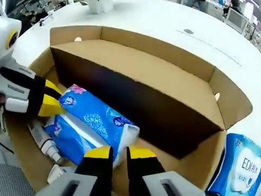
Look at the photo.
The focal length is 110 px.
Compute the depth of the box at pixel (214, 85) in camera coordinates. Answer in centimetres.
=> 15.6cm.
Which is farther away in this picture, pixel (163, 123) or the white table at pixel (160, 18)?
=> The white table at pixel (160, 18).
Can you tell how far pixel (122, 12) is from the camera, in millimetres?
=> 444mm.
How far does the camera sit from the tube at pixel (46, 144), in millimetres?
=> 127mm.
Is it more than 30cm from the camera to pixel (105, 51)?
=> No.
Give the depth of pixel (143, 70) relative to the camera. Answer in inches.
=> 5.2in.
